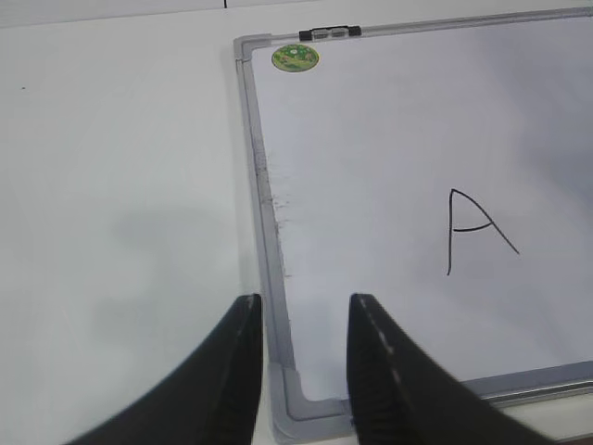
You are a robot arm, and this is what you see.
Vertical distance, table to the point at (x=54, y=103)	0.0 inches.
